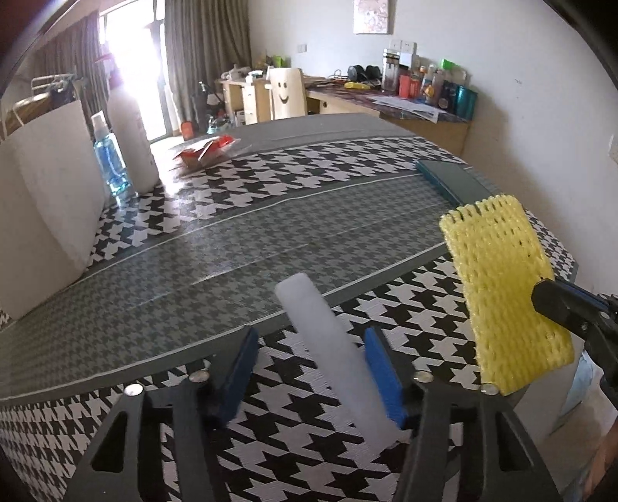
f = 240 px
Q1. Tell me if the houndstooth table at (x=270, y=216) is beyond 37 cm from the camera. Answer yes or no.
A1. no

Q2. Measure the straight-line distance from pixel (x=150, y=125) to pixel (x=139, y=335). Measure in centimetres. Round it. Just the number.
A2. 384

Q3. depth of pixel (x=139, y=335)
Measure in centimetres. Round it. Just the number.
A3. 12

Q4. Say the depth of pixel (x=366, y=437). Measure in centimetres. Round it. Just the number.
A4. 9

Q5. How far from the camera would you say the white foam stick at (x=332, y=351) is, in centimetres? Round it. Just the number.
A5. 11

Q6. Can you tell how far pixel (x=366, y=128) is from the camera, in centimetres? Round it. Just the number.
A6. 37

